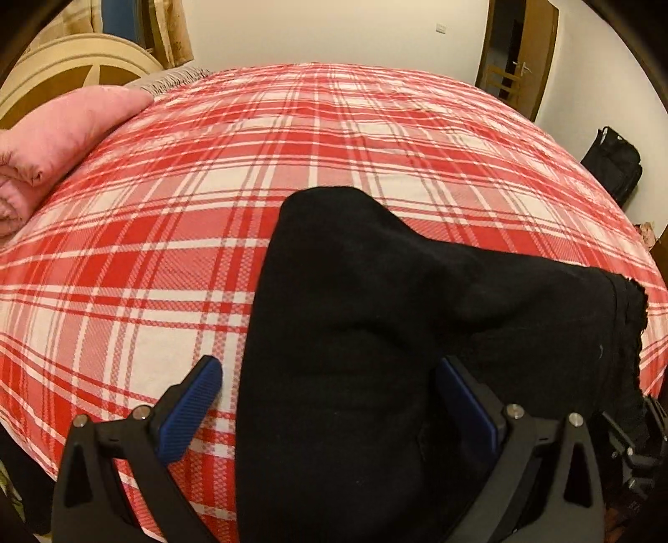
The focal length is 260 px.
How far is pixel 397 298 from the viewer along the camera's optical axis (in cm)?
10.5

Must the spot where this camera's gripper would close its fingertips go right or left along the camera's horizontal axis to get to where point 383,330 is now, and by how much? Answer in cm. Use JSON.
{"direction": "right", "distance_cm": 2.4}

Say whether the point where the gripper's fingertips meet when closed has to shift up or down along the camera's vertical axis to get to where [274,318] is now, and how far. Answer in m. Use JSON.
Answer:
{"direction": "up", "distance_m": 0.021}

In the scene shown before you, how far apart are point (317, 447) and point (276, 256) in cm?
8.5

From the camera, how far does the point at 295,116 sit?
1.077 ft

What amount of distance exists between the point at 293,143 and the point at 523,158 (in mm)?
395

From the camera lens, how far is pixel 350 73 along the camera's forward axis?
665 millimetres

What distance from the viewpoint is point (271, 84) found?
511 mm

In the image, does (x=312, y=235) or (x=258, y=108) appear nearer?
(x=312, y=235)

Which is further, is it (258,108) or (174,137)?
(258,108)

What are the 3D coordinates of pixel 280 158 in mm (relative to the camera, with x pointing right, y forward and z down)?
(-47, 237, -129)

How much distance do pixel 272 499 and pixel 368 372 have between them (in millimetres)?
65

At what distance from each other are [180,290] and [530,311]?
0.205 meters

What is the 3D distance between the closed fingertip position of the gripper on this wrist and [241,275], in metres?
0.069

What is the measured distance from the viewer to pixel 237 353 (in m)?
0.126

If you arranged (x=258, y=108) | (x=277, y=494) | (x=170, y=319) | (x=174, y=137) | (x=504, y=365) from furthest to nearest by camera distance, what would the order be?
(x=258, y=108), (x=174, y=137), (x=170, y=319), (x=504, y=365), (x=277, y=494)

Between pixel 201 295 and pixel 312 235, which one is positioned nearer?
pixel 312 235

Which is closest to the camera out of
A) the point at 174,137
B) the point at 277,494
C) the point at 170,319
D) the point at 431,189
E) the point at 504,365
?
the point at 277,494

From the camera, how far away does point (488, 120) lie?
0.416 m

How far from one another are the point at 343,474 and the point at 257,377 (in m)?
0.052

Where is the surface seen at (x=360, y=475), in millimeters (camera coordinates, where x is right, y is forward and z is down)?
(13, 77, 72)

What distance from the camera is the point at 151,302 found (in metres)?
0.138

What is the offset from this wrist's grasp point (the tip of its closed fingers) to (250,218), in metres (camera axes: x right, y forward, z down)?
(-0.056, 0.049, -0.084)

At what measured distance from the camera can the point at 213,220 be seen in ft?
0.584

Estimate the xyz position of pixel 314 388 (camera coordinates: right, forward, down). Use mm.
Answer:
(-4, 93, 40)

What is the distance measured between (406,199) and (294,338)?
166 millimetres

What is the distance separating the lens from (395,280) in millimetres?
107
